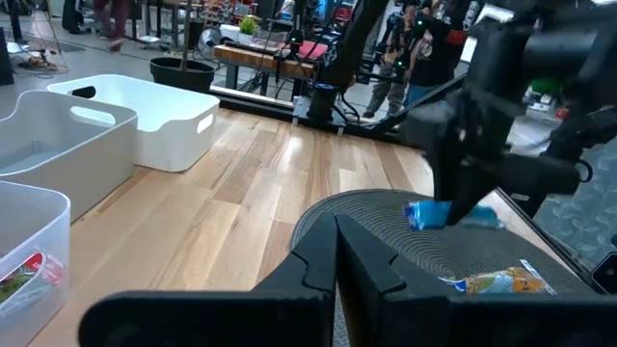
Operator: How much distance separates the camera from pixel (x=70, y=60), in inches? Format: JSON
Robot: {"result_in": 119.5}
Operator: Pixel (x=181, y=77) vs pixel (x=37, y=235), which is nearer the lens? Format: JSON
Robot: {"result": "pixel (x=37, y=235)"}
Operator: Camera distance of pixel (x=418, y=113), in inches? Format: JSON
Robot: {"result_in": 12.0}
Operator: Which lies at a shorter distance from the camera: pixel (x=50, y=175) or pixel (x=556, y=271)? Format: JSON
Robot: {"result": "pixel (x=50, y=175)"}
